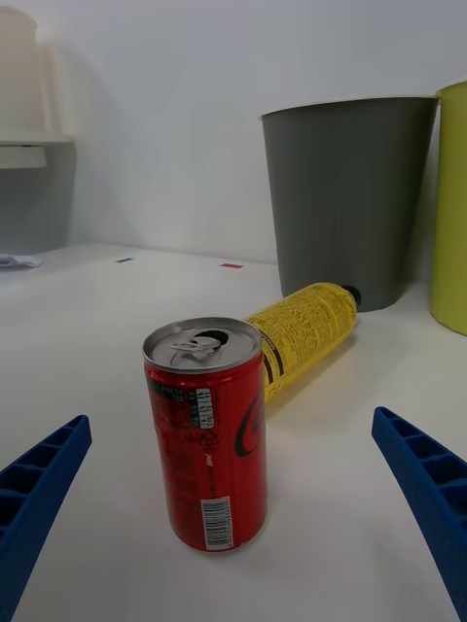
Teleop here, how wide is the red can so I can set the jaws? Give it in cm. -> 4.7 cm
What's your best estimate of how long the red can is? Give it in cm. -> 10.9 cm
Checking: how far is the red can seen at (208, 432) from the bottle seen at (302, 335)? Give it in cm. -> 15.7 cm
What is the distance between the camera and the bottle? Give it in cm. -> 29.3 cm
